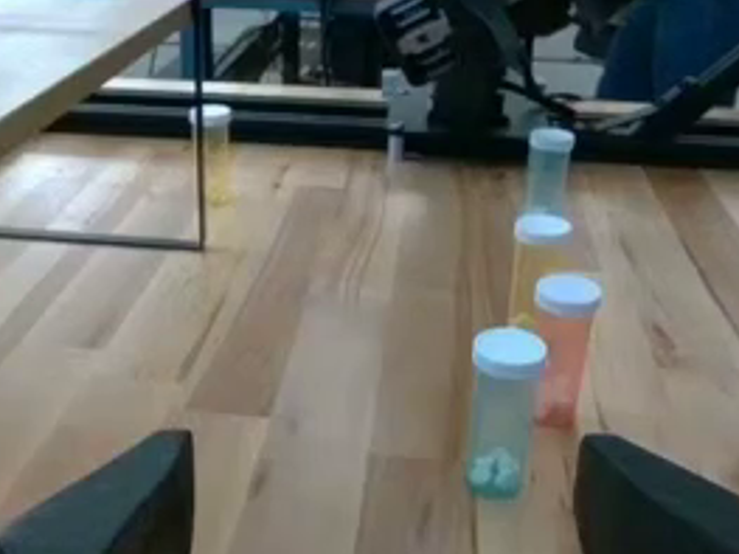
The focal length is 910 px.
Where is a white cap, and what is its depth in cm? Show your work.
Position in the image: (504, 350)
Endpoints: (473, 352), (546, 352)
Apparent span = 546 - 473 = 73 px
Actual span ≈ 2.6 cm
Distance from the camera = focal length · actual span / apparent span = 910 · 2.6 / 73 = 32.4 cm
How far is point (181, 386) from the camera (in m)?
0.420
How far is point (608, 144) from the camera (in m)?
0.705
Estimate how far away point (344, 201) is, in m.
0.628
